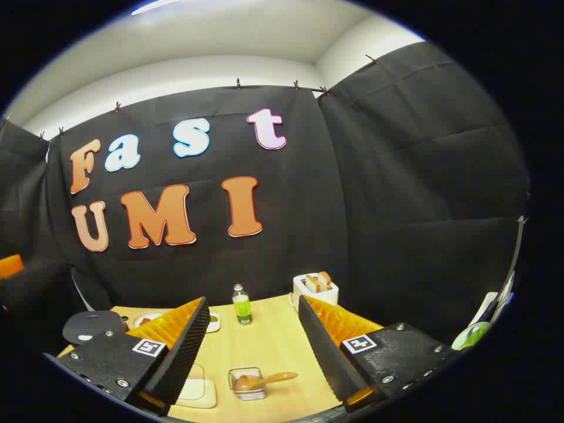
Give me the depth of the surface at (154, 339). Answer: 6.1 cm
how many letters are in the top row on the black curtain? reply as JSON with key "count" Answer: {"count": 4}
the depth at the surface at (246, 124)? Answer: 88.3 cm
What is the direct line distance between the wooden table seen at (272, 346) and the green bottle seen at (242, 305)? Answer: 21.5 cm
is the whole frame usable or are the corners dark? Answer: The corners are black because the fisheye image doesn't fill the frame.
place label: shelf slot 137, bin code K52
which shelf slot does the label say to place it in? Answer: shelf slot 137
Which one is more distant from the lens: the wooden table seen at (272, 346) or the green bottle seen at (242, 305)? Answer: the green bottle
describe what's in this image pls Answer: A fisheye view past two gripper fingers shows a light wood tabletop with a bottle, a toaster holding bread and a small clear container with a wooden utensil, in front of black curtains with colourful letters on them.
